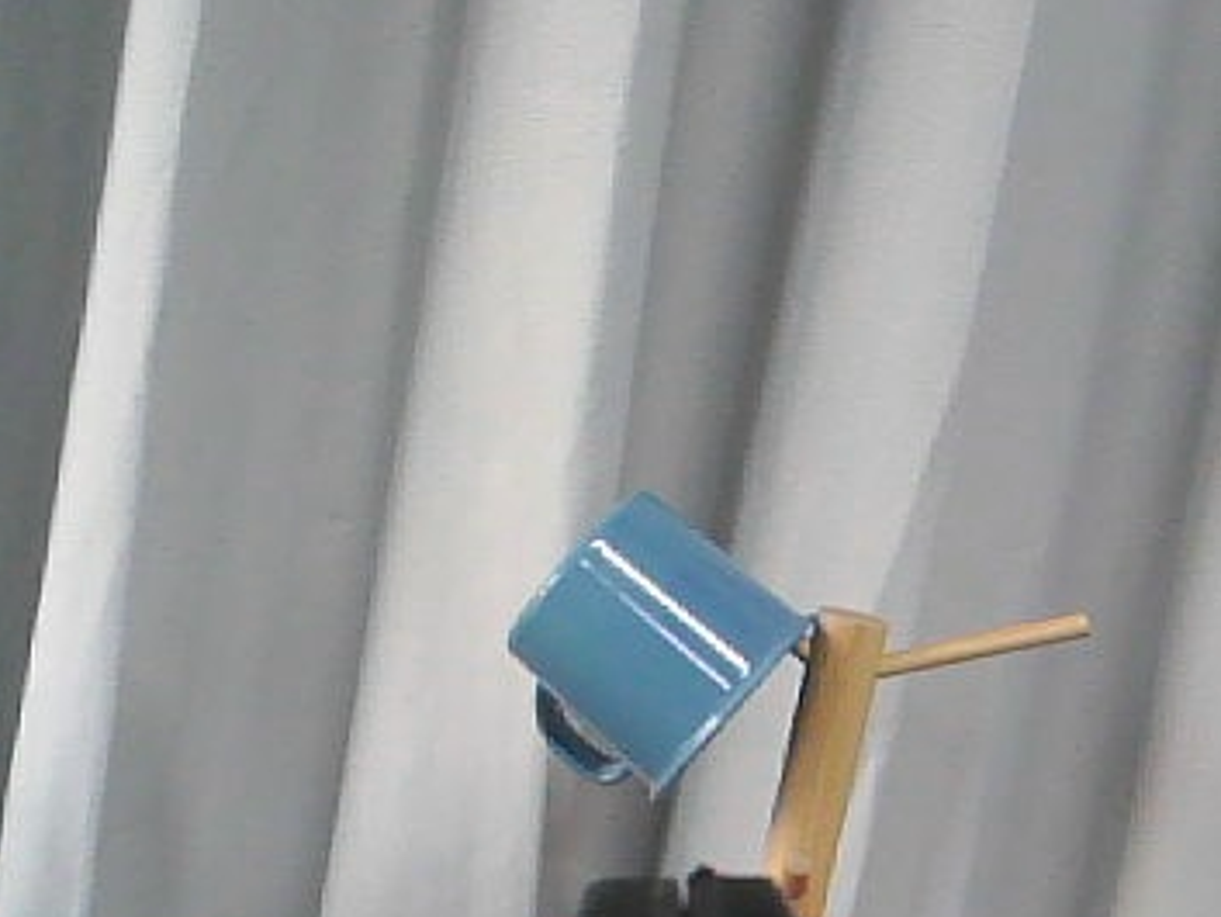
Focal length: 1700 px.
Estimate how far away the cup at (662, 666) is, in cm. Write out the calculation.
Physical size: about 6.6 cm
Opposite edges: (559, 570), (721, 721)
Size in the image = sqrt((721 - 559)^2 + (721 - 570)^2) = 221 px
Depth = focal length * physical size / size in the image = 1700 * 6.6 / 221 = 50.8 cm
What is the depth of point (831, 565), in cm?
64.1
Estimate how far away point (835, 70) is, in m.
0.63
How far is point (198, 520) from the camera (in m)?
0.67
